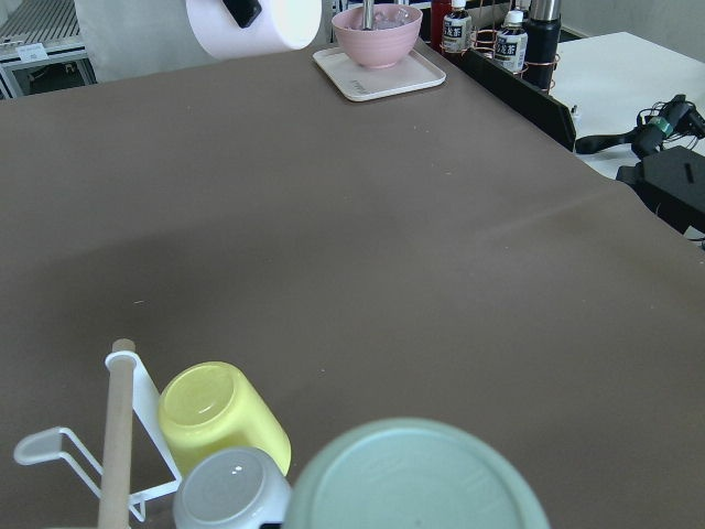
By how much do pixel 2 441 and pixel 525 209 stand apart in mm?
656

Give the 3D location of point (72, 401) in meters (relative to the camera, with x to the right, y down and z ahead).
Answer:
(-0.283, 0.140, 0.511)

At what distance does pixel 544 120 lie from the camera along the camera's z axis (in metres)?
0.863

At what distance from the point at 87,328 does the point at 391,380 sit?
0.357 meters

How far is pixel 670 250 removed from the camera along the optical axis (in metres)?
0.614

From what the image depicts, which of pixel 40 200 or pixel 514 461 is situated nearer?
pixel 514 461

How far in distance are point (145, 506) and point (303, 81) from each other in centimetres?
92.2

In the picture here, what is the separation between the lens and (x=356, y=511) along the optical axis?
0.116 metres

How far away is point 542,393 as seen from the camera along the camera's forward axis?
0.479 m

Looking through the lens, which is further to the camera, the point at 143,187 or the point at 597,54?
the point at 597,54

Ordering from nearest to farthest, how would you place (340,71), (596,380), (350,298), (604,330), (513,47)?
(596,380) → (604,330) → (350,298) → (513,47) → (340,71)

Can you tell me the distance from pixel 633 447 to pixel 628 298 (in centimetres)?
18.8

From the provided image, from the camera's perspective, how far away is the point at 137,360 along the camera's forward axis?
0.322m

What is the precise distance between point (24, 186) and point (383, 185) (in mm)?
603

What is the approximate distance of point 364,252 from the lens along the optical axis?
65.5 cm

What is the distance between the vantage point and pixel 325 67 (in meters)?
1.152

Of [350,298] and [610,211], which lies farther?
[610,211]

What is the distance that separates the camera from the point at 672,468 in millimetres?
416

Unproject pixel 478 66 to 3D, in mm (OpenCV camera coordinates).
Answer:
(254, -400, 1038)

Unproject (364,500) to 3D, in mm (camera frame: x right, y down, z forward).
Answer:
(2, 54, 115)

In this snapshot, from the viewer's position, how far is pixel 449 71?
109.8cm

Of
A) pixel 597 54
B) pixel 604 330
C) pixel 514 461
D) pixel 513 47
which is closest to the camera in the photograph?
pixel 514 461

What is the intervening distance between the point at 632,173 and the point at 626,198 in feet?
0.190
